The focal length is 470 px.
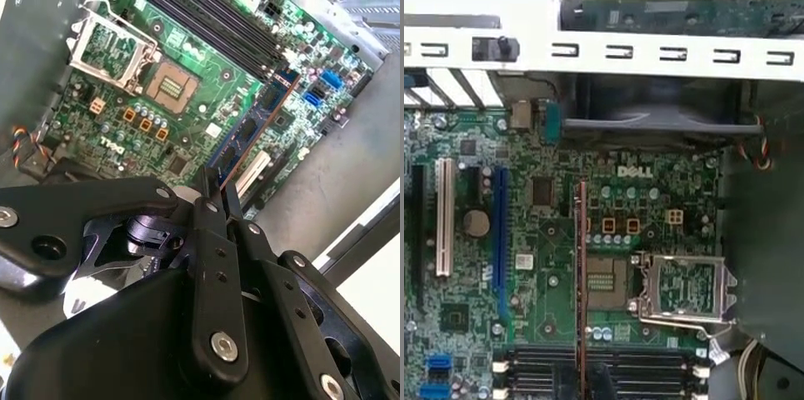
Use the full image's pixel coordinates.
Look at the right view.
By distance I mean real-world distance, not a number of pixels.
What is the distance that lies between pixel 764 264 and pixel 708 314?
0.062m

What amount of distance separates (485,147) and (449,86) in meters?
0.070

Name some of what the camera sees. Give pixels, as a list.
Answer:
- ram [582,276]

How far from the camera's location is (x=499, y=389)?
0.325 m

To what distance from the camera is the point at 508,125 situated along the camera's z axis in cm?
34.5

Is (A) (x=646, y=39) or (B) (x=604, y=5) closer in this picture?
(A) (x=646, y=39)

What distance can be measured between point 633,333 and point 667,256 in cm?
6.6

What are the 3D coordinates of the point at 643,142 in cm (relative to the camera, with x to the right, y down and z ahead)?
(2.2, -3.2, 26.9)

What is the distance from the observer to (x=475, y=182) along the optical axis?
339 millimetres

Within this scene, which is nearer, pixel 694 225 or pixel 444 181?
pixel 444 181

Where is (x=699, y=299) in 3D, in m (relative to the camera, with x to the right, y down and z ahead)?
(0.073, 0.076, 0.360)

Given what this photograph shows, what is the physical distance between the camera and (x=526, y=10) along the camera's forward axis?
35.9 centimetres

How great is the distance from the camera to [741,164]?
13.59 inches

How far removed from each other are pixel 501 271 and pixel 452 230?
0.157ft

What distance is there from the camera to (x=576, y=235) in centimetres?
34.4

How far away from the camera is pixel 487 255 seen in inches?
13.46

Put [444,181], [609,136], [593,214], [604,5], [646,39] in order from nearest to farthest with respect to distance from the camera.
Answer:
[646,39]
[609,136]
[604,5]
[444,181]
[593,214]

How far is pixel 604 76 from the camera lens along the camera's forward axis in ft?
0.698
